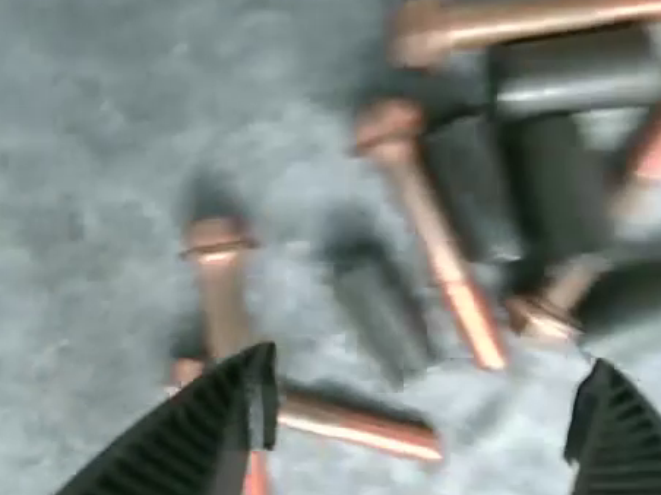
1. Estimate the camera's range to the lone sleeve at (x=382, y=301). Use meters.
0.165 m
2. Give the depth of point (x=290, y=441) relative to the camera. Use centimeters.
18.2 cm
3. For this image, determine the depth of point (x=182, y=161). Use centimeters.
16.4 cm
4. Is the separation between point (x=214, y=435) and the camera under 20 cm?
Yes
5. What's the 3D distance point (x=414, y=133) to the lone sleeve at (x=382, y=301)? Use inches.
1.7 in
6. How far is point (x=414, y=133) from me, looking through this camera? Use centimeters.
15.0 cm
